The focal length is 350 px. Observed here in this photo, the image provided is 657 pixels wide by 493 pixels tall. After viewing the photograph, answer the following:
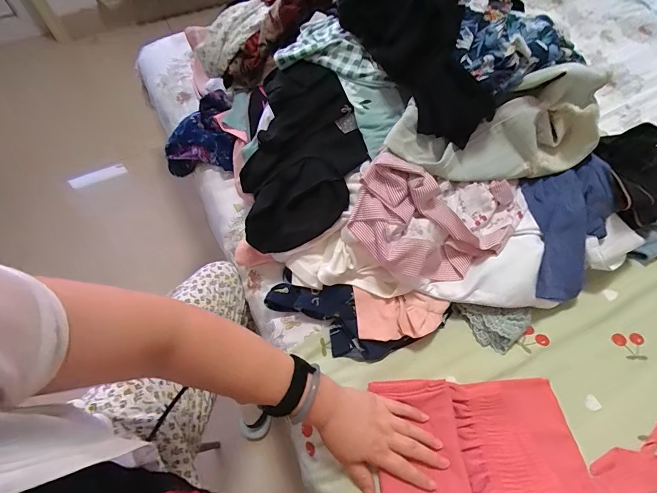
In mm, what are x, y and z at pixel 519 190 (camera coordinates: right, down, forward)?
(307, -90, 558)

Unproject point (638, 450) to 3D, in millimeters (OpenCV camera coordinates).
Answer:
(399, 262, 444)

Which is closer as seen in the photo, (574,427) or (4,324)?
(4,324)

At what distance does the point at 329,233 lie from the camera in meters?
0.529

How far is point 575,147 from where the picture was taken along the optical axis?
52.8 cm

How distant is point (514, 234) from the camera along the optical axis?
1.731 feet

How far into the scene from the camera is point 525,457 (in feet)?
1.392

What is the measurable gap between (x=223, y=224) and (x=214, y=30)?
1.242 ft

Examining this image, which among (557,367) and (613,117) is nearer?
(557,367)

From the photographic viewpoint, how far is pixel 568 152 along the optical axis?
0.536 metres

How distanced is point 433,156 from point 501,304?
238mm

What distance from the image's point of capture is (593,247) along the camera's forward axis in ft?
1.711

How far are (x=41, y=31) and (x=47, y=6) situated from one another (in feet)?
0.707

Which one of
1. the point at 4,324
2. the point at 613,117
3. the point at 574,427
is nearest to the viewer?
the point at 4,324

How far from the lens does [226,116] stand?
0.729 meters

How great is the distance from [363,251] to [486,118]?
10.79 inches

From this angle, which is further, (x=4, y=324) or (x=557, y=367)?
(x=557, y=367)

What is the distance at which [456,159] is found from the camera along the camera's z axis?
0.522m

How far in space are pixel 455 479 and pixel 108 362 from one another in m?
0.414

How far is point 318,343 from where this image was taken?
538mm

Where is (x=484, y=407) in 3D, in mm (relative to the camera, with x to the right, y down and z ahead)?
(203, 209, 454)

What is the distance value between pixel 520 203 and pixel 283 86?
0.418 metres

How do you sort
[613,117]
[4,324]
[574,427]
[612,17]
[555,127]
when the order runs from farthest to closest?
[612,17] > [613,117] > [555,127] > [574,427] > [4,324]
